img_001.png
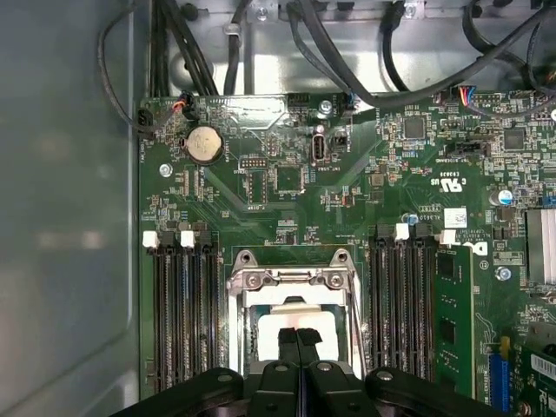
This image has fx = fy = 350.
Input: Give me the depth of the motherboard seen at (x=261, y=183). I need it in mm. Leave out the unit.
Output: 202
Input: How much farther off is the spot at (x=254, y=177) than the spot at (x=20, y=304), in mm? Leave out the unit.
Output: 88
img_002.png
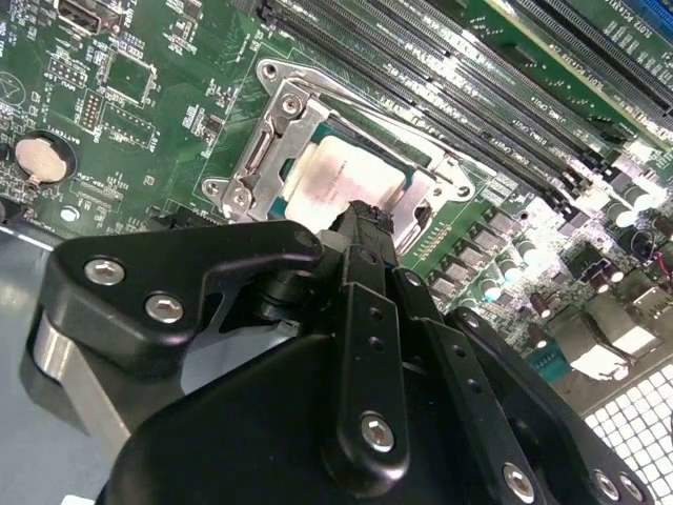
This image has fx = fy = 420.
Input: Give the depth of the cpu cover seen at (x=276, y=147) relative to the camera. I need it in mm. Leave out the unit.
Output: 166
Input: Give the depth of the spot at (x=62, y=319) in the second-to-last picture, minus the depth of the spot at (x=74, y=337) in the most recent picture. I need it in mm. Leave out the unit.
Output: 69
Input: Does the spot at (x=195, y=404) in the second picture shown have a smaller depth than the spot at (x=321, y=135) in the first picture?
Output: Yes.
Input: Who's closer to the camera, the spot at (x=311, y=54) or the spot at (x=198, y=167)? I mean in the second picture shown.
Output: spot at (x=311, y=54)
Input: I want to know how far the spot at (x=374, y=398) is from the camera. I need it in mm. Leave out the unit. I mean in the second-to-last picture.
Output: 107
